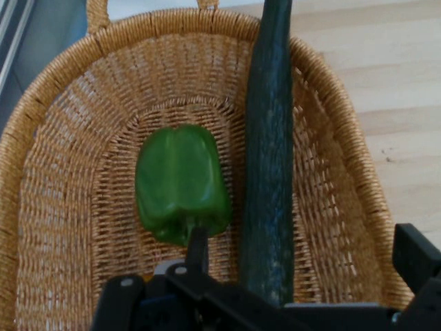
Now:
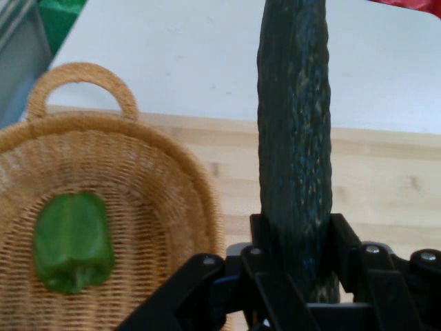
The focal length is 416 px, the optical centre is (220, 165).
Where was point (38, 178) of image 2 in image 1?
[118, 105]
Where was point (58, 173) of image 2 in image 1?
[139, 95]
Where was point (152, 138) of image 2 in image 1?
[241, 29]
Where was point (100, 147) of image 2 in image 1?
[179, 56]
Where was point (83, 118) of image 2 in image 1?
[153, 21]
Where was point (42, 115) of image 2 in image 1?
[106, 24]
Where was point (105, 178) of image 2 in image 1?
[192, 93]
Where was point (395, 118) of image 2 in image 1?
out of view
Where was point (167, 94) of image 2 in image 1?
out of view
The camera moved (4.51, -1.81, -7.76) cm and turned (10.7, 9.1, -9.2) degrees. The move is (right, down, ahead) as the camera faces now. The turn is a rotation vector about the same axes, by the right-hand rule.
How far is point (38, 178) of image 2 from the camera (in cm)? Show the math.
Same point in image 1: (118, 105)
Lens distortion: small
With the camera's turn undone = (118, 105) rotated by (-10.7, -9.1, 9.2) degrees = (52, 160)
Disparity in y = 160 - 178 = -18 px
Pixels from centre = 160 - 165 = -5 px
Depth = (focal length * move down - pixels from centre * move ahead) / disparity = (416 * (-1.81) - (-5) * (-7.76)) / (-18) = (-752.96 - 38.8) / (-18) = -791.76 / (-18) = 44.0 cm
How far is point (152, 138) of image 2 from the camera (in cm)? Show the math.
Same point in image 1: (241, 29)
Lens distortion: small
With the camera's turn undone = (241, 29) rotated by (-10.7, -9.1, 9.2) degrees = (190, 110)
Disparity in x = 190 - 152 = 38 px
Pixels from centre = 190 - 220 = -30 px
Depth = (focal length * move right - pixels from centre * move ahead) / disparity = (416 * 4.51 - (-30) * (-7.76)) / 38 = (1876.16 - 232.8) / 38 = 1643.36 / 38 = 43.2 cm
